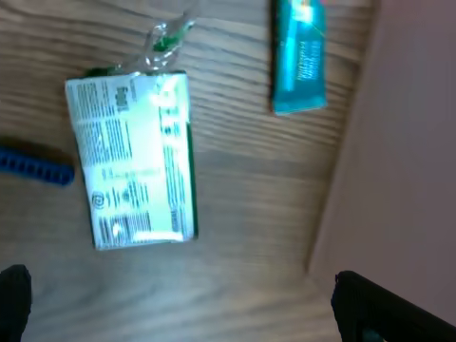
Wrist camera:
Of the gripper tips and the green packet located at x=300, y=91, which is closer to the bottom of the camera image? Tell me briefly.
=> The gripper tips are closer to the bottom edge than the green packet located at x=300, y=91.
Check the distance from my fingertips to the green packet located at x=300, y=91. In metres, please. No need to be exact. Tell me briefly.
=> Close to 0.13 m.
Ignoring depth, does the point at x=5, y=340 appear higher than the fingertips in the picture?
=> No.
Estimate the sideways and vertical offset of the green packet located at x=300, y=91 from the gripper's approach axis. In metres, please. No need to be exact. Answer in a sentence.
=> Move 0.07 m to the right and 0.04 m up.
